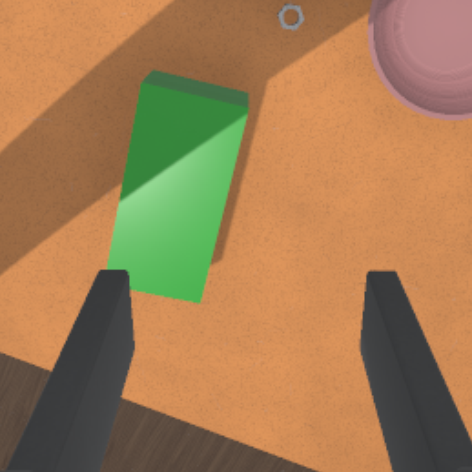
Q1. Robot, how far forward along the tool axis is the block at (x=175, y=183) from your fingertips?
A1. 7.1 in

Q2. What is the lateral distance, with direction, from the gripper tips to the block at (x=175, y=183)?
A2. 1.6 in left

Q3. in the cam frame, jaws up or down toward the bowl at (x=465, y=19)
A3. Up

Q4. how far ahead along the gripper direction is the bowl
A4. 8.7 in

